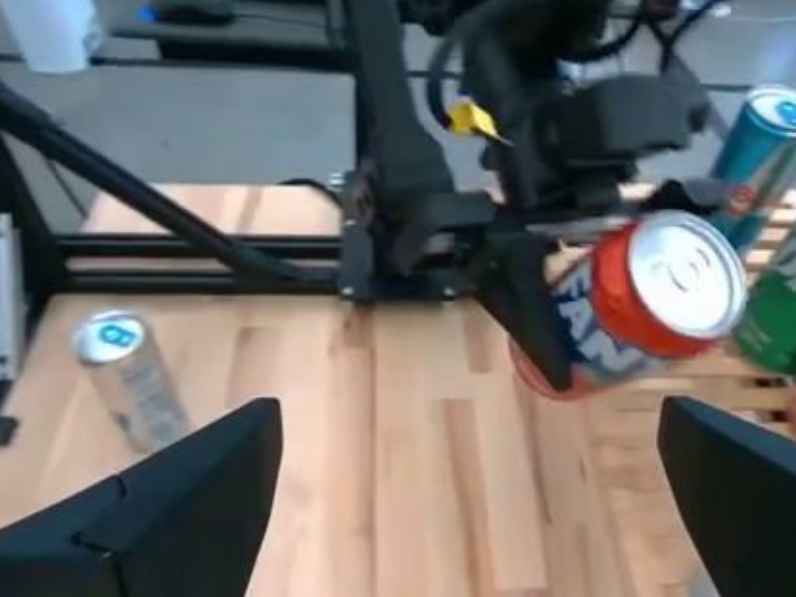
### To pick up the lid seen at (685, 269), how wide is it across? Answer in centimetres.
5.4 centimeters

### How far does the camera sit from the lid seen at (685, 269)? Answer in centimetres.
26.0 centimeters

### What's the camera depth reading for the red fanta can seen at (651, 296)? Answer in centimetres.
25.0 centimeters

